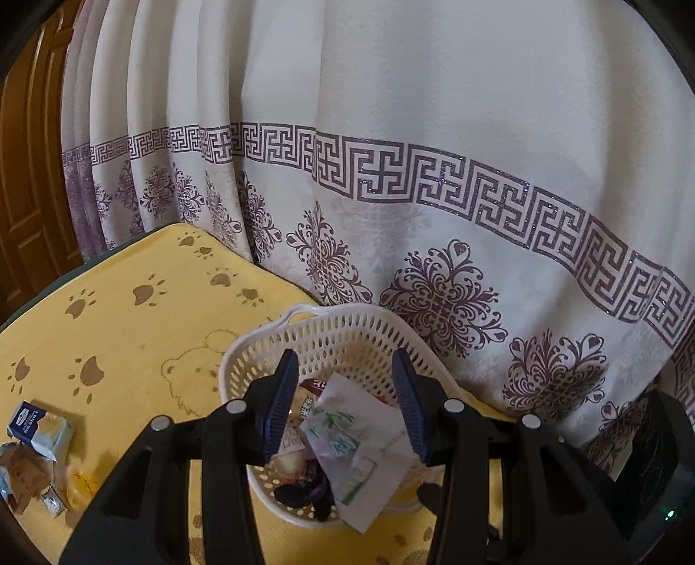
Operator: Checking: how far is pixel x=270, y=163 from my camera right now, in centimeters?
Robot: about 28.7cm
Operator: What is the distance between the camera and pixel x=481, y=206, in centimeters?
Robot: about 18.4cm
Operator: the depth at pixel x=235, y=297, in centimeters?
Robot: about 33.6cm
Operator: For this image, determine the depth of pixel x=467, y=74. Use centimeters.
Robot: about 13.1cm
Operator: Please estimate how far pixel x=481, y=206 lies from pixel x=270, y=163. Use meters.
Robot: about 0.237m
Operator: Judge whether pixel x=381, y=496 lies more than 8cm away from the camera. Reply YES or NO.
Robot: YES
